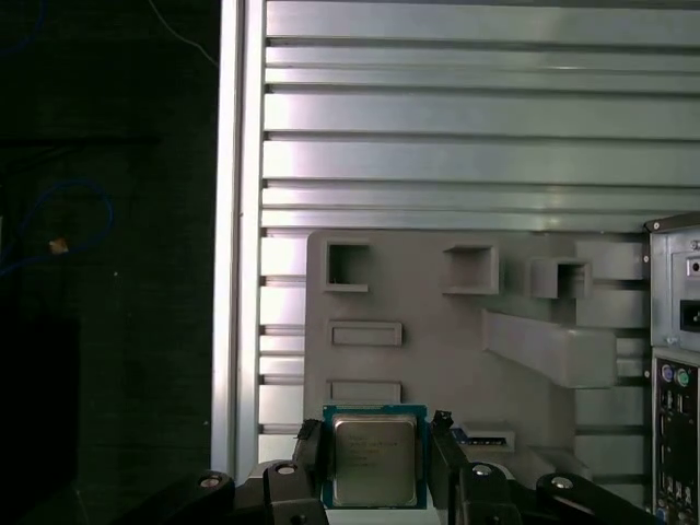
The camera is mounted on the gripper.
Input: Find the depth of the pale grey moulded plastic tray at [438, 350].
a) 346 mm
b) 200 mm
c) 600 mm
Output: a
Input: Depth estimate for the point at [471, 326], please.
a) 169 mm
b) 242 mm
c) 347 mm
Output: c
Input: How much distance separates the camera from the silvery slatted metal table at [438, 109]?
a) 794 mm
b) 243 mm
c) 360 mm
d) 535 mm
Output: c
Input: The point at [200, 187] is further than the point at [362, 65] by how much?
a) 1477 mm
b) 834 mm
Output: b
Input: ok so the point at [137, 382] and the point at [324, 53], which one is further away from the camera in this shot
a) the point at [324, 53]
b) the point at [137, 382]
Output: b
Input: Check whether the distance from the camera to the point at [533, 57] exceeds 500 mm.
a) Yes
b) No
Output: b
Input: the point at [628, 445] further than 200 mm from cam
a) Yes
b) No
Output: a
